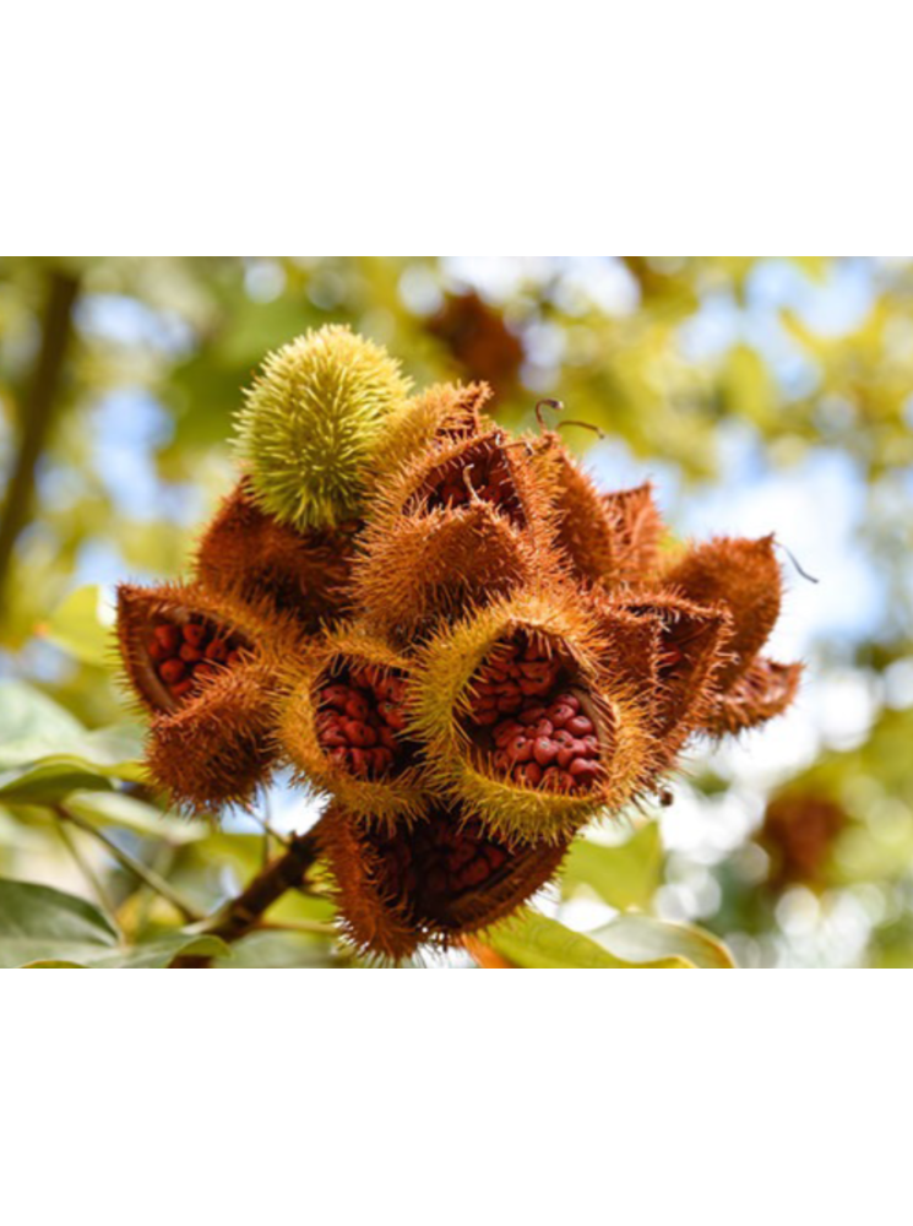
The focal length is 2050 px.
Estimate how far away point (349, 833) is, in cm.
36.4
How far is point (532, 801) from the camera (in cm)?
34.3
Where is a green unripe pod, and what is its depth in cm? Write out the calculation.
Location: (319, 426)
Endpoints: (282, 521), (353, 335)
Size in pixels = √((353 - 282)² + (521 - 335)²) = 199 px
Physical size ≈ 3.8 cm
Depth = focal length × physical size / size in pixels = 2050 × 3.8 / 199 = 39.1 cm
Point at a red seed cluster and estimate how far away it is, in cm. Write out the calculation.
Location: (534, 720)
Endpoints: (494, 649), (576, 791)
Size in pixels = √((576 - 494)² + (791 - 649)²) = 164 px
Physical size ≈ 2.8 cm
Depth = focal length × physical size / size in pixels = 2050 × 2.8 / 164 = 35.0 cm
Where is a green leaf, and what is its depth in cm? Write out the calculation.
Location: (559, 947)
Endpoints: (485, 934), (686, 964)
Size in pixels = √((686 - 485)² + (964 - 934)²) = 203 px
Physical size ≈ 4.3 cm
Depth = focal length × physical size / size in pixels = 2050 × 4.3 / 203 = 43.4 cm
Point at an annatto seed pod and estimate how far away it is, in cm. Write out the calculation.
Location: (528, 717)
Endpoints: (469, 614), (585, 820)
Size in pixels = √((585 - 469)² + (820 - 614)²) = 236 px
Physical size ≈ 4.1 cm
Depth = focal length × physical size / size in pixels = 2050 × 4.1 / 236 = 35.6 cm
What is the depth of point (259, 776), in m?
0.387
